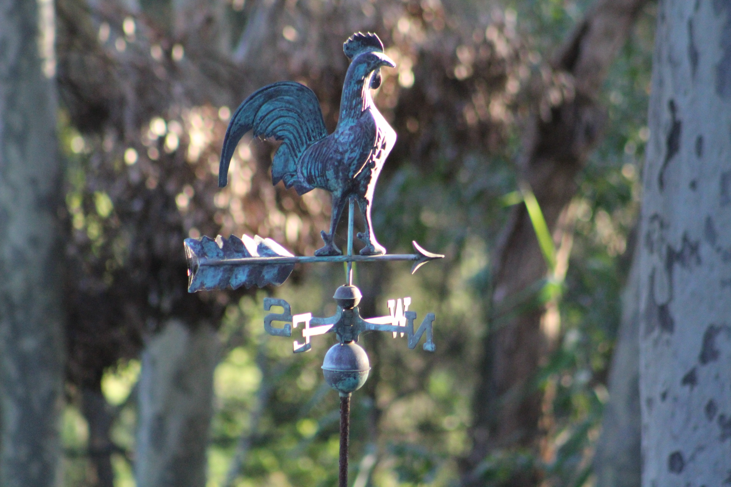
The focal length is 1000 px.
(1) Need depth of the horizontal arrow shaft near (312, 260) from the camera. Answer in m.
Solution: 1.96
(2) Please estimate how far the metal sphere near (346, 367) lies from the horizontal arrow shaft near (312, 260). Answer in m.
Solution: 0.22
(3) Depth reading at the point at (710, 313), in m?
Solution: 2.37
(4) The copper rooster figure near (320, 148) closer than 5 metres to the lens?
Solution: Yes.
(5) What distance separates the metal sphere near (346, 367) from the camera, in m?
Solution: 1.90
